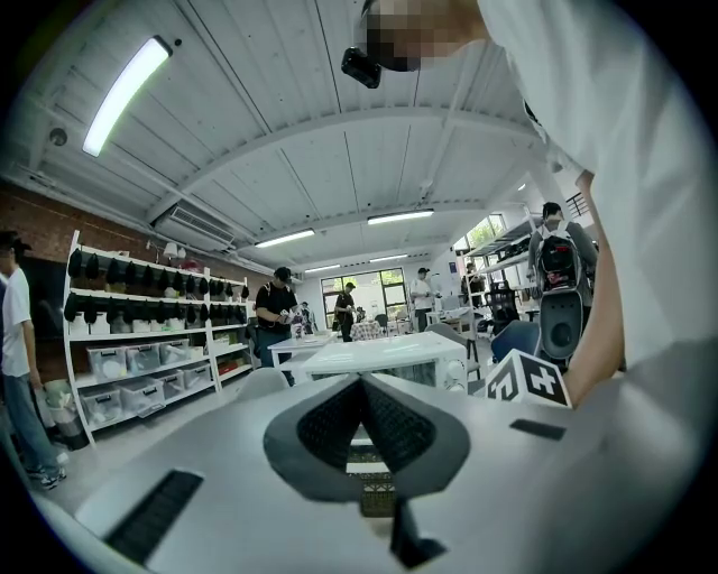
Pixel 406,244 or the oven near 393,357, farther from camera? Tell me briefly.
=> Of pixel 406,244 and the oven near 393,357, the one sitting further away is pixel 406,244.
